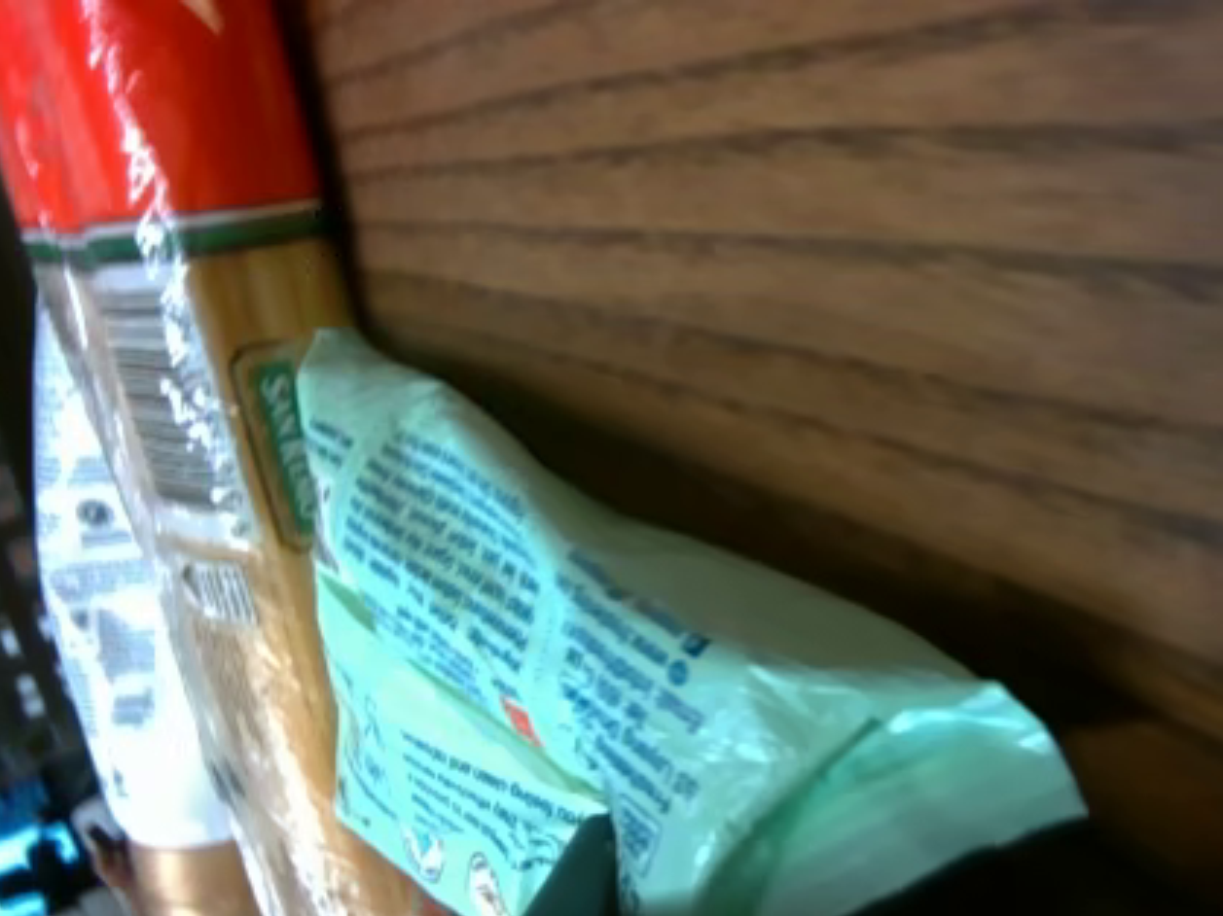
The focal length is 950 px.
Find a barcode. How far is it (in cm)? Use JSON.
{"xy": [167, 380], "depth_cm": 14.2}
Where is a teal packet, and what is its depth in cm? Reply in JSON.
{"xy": [588, 669], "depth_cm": 8.5}
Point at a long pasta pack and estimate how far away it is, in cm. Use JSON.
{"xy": [135, 91], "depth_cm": 12.7}
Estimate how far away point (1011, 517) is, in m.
0.07
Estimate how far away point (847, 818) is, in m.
0.07
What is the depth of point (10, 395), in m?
0.46
